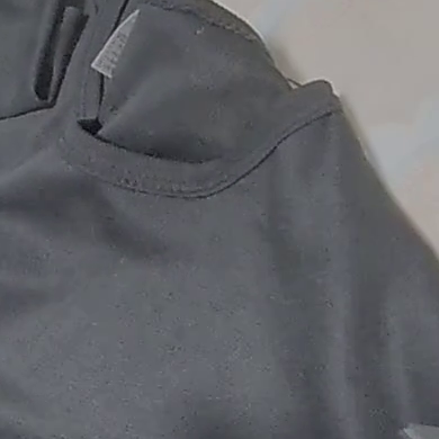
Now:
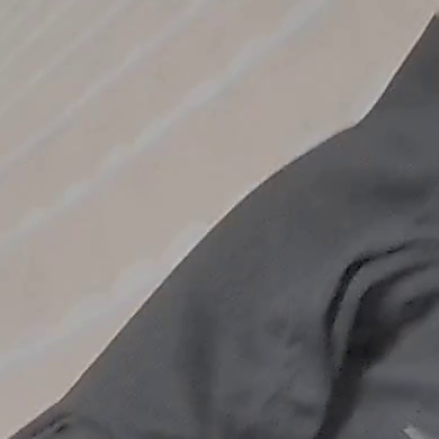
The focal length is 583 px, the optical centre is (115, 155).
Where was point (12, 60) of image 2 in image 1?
out of view
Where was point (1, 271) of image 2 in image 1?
out of view
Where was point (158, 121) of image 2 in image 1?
out of view
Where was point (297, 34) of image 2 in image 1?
out of view
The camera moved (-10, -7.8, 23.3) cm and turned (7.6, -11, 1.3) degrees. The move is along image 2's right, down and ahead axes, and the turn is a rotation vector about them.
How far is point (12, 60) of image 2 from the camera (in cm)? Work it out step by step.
Match in image 1: out of view, so can't triangulate
Depth by eye ≈ 50.3 cm
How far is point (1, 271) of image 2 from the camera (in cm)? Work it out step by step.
Match in image 1: out of view, so can't triangulate
Depth by eye ≈ 30.6 cm
